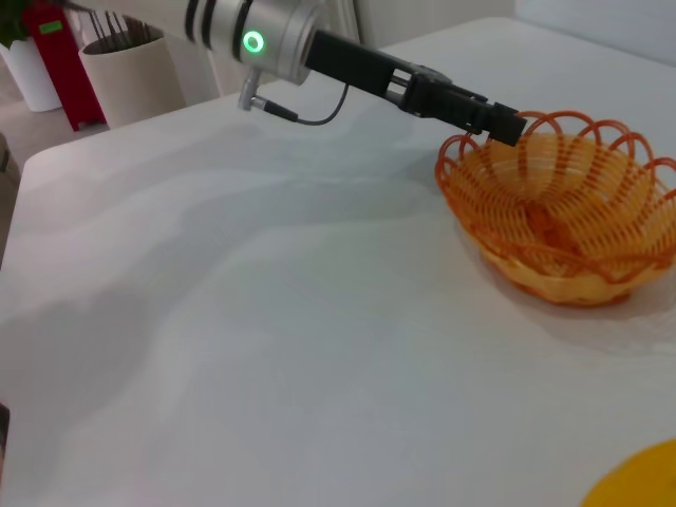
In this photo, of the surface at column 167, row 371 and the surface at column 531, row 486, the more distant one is the surface at column 167, row 371.
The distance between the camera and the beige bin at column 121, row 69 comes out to 204.8 centimetres.
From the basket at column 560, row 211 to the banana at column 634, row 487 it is 22.4 centimetres.
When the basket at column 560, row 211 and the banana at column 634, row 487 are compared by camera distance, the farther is the basket.
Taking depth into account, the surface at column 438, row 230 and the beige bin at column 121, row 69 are 188.4 centimetres apart.
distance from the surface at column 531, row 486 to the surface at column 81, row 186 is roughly 50.6 centimetres
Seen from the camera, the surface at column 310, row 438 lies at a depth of 29.9 centimetres.
